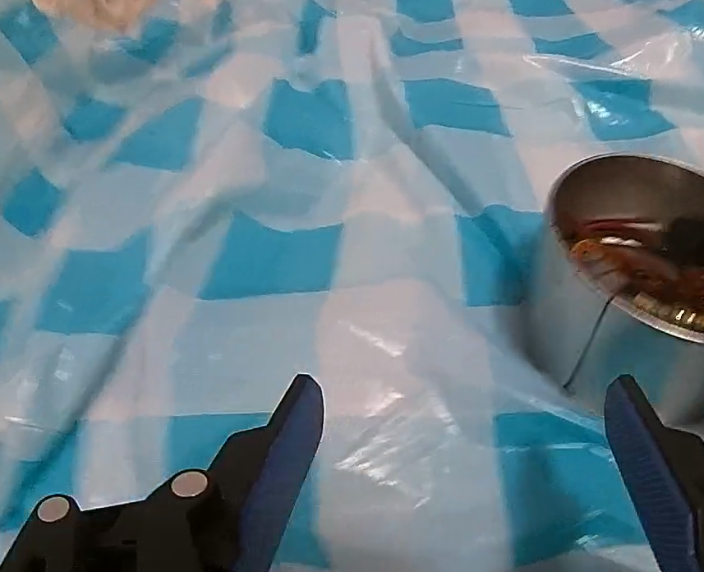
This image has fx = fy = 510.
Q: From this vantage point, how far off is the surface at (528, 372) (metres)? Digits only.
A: 0.170
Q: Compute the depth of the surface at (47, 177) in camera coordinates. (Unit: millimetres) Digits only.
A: 312
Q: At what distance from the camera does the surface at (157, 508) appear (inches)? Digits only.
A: 3.0
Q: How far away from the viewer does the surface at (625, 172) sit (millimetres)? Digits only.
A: 183
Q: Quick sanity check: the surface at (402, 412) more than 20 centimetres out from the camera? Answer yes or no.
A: No.
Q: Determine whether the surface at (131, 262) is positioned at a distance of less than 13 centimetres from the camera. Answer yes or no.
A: No.
